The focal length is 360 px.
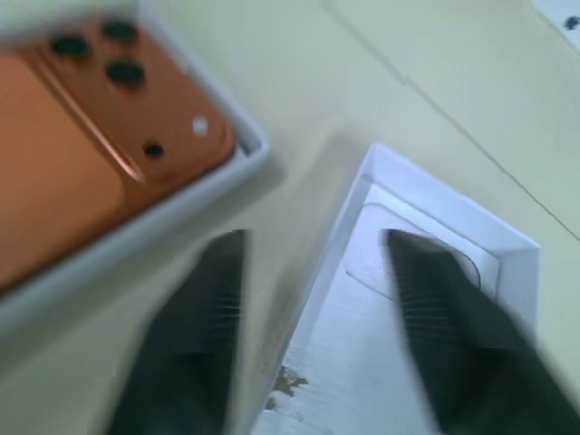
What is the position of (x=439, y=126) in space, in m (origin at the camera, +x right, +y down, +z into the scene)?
(0.099, -0.058, 0.228)

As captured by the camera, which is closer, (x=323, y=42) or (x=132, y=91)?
(x=132, y=91)

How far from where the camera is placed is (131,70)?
5.68 inches

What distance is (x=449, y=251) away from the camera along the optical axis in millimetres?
79

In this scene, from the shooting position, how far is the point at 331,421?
13.4cm

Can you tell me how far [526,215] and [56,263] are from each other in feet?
0.816

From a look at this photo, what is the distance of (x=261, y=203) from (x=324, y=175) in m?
0.039

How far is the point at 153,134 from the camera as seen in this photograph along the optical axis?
5.36 inches

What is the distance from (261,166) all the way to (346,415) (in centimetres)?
11.1

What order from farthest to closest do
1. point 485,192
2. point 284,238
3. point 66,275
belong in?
point 485,192 > point 284,238 > point 66,275

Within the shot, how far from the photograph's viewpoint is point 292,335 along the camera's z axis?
0.468ft

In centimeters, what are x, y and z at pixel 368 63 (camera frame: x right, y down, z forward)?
(5.4, -9.9, 23.0)

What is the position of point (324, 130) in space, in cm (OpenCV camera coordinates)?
(2.1, -4.7, 19.3)

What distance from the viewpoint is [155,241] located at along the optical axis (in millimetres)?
137

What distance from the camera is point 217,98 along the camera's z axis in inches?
6.70

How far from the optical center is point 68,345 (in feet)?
0.376

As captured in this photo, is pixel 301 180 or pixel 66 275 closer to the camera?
pixel 66 275

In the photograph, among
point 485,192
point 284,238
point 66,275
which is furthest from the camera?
point 485,192

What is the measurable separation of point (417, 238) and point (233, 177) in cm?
8.8

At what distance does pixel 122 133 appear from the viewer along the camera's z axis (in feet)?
0.436

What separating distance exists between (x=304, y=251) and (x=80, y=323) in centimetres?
9.0

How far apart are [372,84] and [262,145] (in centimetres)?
10.1

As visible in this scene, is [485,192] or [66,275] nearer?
[66,275]
